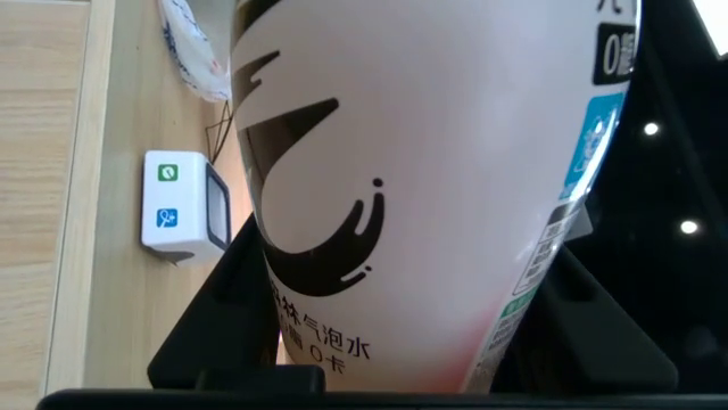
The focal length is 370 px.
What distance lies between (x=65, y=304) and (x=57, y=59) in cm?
19.3

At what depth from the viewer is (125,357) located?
10.89 inches

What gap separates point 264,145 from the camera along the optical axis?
6.3 centimetres

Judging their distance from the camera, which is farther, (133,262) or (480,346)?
(133,262)

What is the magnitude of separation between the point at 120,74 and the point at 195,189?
11.4cm

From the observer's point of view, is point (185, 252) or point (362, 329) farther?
point (185, 252)

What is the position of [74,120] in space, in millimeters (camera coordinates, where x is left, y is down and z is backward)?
(214, -61, -273)

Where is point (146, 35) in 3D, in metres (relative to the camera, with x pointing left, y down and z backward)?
(0.230, -0.177, -0.392)

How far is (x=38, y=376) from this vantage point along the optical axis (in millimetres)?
212

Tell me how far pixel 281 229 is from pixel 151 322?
33.4 centimetres

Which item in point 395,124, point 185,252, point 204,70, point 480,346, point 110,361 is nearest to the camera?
point 395,124

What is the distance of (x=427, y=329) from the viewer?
2.65 inches

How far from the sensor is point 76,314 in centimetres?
22.9

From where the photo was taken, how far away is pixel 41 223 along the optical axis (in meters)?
0.243

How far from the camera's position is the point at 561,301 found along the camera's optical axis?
7.8 centimetres

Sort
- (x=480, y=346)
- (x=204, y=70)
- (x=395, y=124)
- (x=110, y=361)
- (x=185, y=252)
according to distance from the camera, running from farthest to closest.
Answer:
(x=204, y=70)
(x=185, y=252)
(x=110, y=361)
(x=480, y=346)
(x=395, y=124)

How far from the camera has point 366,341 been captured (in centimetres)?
7.1

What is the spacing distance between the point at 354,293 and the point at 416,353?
1.8 cm

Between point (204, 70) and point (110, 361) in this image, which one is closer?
point (110, 361)

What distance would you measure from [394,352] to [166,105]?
47.0 cm

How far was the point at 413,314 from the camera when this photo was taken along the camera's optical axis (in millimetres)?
66

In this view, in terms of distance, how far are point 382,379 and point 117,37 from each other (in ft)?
1.212

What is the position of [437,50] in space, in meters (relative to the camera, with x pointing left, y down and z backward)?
(-0.010, -0.020, -0.048)
